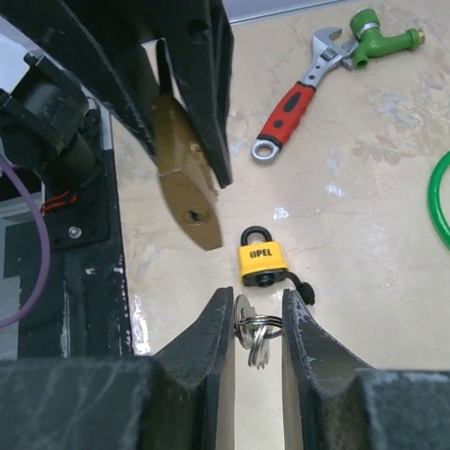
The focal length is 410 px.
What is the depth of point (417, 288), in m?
0.413
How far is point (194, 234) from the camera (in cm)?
16.9
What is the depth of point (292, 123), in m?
0.503
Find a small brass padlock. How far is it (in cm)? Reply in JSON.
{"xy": [262, 262], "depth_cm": 40.4}
